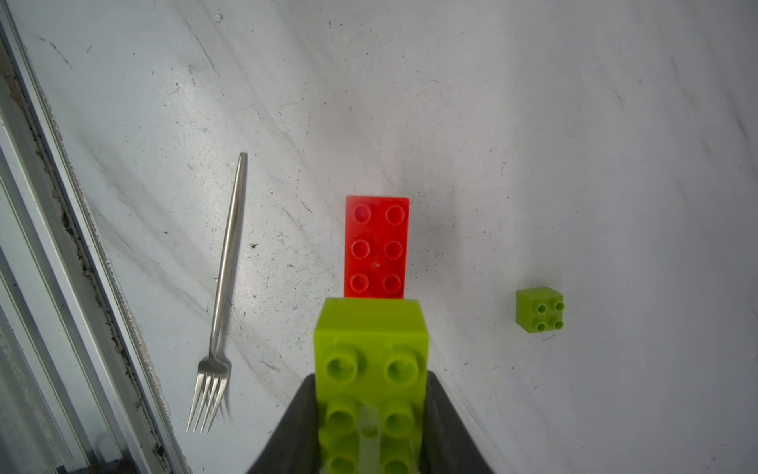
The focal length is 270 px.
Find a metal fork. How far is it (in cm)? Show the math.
Position in the image: (226, 287)
Edges: (203, 432), (245, 189)
Size in pixels = sqrt((245 - 203)^2 + (432 - 189)^2) = 247 px
Real size: about 21.5 cm
Depth = focal length * real size / size in pixels = 270 * 21.5 / 247 = 23.5 cm
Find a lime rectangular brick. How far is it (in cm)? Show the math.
Position in the image: (370, 340)
Edges: (316, 385), (426, 385)
Size in pixels = 426 - 316 = 110 px
Real size: about 3.3 cm
Depth = focal length * real size / size in pixels = 270 * 3.3 / 110 = 8.1 cm
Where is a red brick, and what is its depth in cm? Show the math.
Position in the image: (378, 245)
Edges: (345, 246), (407, 248)
Size in pixels = sqrt((407 - 345)^2 + (248 - 246)^2) = 62 px
Real size: about 3.1 cm
Depth = focal length * real size / size in pixels = 270 * 3.1 / 62 = 13.5 cm
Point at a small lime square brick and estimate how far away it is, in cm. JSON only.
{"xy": [539, 309], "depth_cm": 23.7}
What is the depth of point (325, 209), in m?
0.223
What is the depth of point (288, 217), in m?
0.222
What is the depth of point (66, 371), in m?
0.229
